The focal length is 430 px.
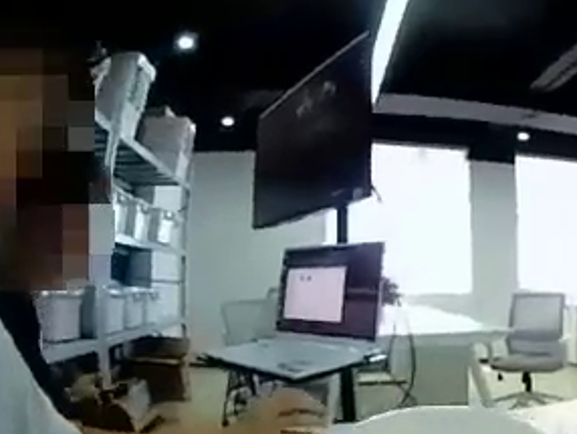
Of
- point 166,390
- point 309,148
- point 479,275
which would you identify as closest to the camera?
point 309,148

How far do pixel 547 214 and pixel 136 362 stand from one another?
177.48 inches

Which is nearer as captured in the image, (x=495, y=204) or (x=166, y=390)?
(x=166, y=390)

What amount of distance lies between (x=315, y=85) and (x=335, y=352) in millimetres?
614

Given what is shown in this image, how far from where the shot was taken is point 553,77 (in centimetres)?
315.6

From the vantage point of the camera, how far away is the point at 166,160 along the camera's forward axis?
3.361 m

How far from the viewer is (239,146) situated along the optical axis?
5028 millimetres

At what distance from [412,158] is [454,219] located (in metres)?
0.843

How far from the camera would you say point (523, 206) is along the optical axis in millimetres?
4375

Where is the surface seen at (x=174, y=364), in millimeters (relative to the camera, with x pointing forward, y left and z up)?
(2908, 887, -1007)

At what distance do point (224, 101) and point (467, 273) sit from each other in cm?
323.7

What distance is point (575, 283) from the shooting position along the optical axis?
4.027m

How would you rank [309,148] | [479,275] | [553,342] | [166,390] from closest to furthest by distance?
1. [309,148]
2. [553,342]
3. [166,390]
4. [479,275]

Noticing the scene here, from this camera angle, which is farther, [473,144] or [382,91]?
[473,144]

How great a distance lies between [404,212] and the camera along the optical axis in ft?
14.777

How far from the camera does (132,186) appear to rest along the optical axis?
3.458 m

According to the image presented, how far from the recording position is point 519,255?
166.93 inches

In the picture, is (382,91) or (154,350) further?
(382,91)

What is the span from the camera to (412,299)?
426.6 centimetres

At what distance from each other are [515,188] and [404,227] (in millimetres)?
1436

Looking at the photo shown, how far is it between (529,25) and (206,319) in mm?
4190

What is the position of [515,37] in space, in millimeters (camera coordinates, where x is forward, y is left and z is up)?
(2820, -1663, 1491)

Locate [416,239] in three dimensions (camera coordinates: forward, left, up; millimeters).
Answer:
(4425, -1373, -235)
